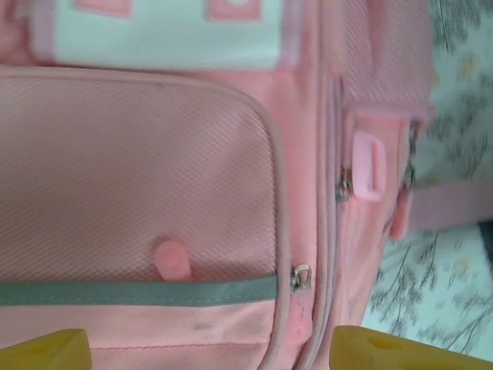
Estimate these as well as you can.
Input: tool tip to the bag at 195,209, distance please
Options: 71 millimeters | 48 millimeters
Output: 71 millimeters
